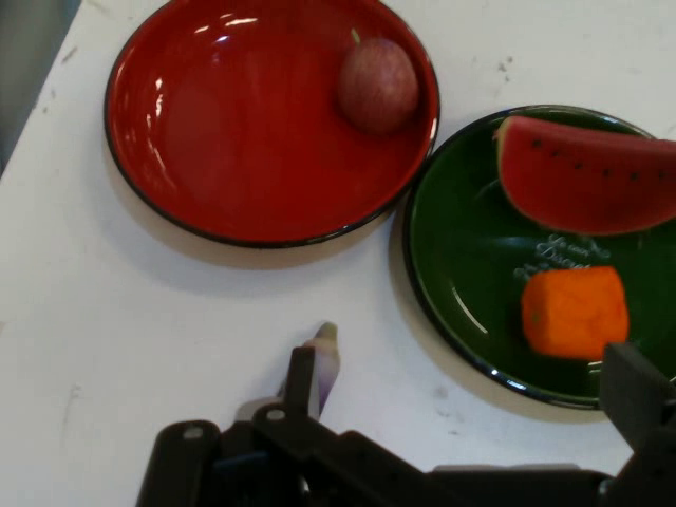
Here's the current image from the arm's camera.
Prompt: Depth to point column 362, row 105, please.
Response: 0.466 m

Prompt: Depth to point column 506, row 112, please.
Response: 0.474 m

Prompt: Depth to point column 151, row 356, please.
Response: 0.426 m

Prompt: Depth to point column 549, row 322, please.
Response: 0.388 m

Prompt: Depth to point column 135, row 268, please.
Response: 0.453 m

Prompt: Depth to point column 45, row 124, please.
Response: 0.505 m

